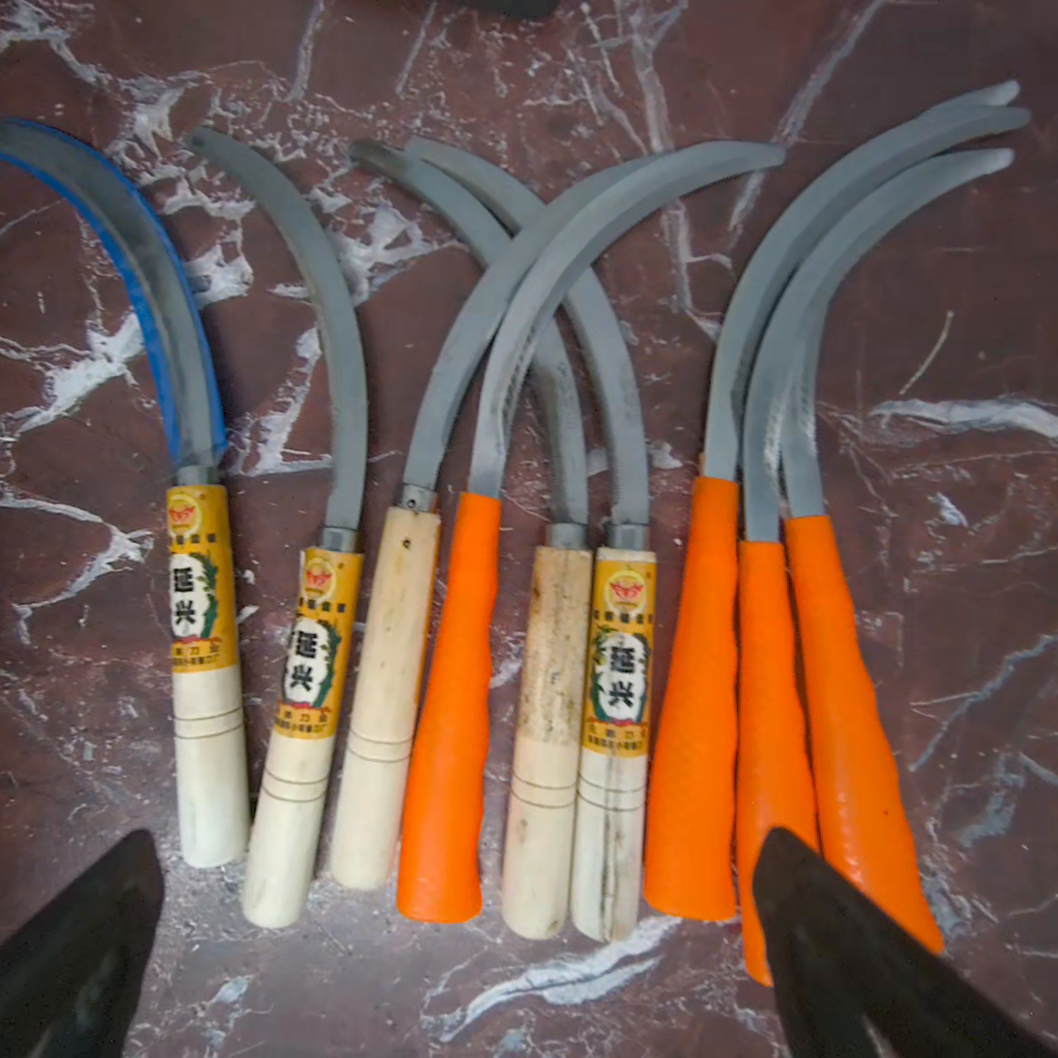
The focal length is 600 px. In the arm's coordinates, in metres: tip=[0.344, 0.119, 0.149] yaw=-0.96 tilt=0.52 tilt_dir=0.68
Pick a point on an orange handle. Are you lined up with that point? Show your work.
Orange handle: at (453, 736)
Going straight down, the gripper lands at: (471, 691)
Gap right in the image ≈ -0.006 m
Gap up in the image ≈ -0.015 m
Image right, in the arm's axes = (cos(yaw), sin(yaw)) = (cos(-0.96), sin(-0.96)) = (0.574, -0.819)
Image up, in the arm's axes = (-sin(yaw), cos(yaw)) = (0.819, 0.574)
Move = gap right × image right + gap up × image up = -0.006 × (0.574, -0.819) + (-0.015) × (0.819, 0.574) = (-0.016, -0.004) m
Target = tip + move = (0.344, 0.119) + (-0.016, -0.004) = (0.328, 0.115) m
Length of the move = √((-0.016)² + (-0.004)²) = 0.016 m
Lined up (within 0.02 m)? 0.016 < 0.02, so yes
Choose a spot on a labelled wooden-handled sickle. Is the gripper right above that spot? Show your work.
Labelled wooden-handled sickle: at (330, 567)
Going straight down, the gripper lands at: (471, 691)
Gap right in the image ≈ -0.050 m
Gap up in the image ≈ 0.041 m
Image right, in the arm's axes = (cos(yaw), sin(yaw)) = (cos(-0.96), sin(-0.96)) = (0.574, -0.819)
Image up, in the arm's axes = (-sin(yaw), cos(yaw)) = (0.819, 0.574)
Move = gap right × image right + gap up × image up = -0.050 × (0.574, -0.819) + 0.041 × (0.819, 0.574) = (0.005, 0.064) m
Target = tip + move = (0.344, 0.119) + (0.005, 0.064) = (0.349, 0.183) m
Length of the move = √(0.005² + 0.064²) = 0.064 m
Lined up (within 0.02 m)? 0.064 ≥ 0.02, so no
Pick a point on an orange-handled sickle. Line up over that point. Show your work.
Orange-handled sickle: at (777, 784)
Going straight down, the gripper lands at: (471, 691)
Gap right in the image ≈ 0.108 m
Gap up in the image ≈ -0.028 m
Image right, in the arm's axes = (cos(yaw), sin(yaw)) = (cos(-0.96), sin(-0.96)) = (0.574, -0.819)
Image up, in the arm's axes = (-sin(yaw), cos(yaw)) = (0.819, 0.574)
Move = gap right × image right + gap up × image up = 0.108 × (0.574, -0.819) + (-0.028) × (0.819, 0.574) = (0.039, -0.105) m
Target = tip + move = (0.344, 0.119) + (0.039, -0.105) = (0.383, 0.014) m
Length of the move = √(0.039² + (-0.105)²) = 0.112 m
Lined up before moving (within 0.02 m)? 0.112 ≥ 0.02, so no
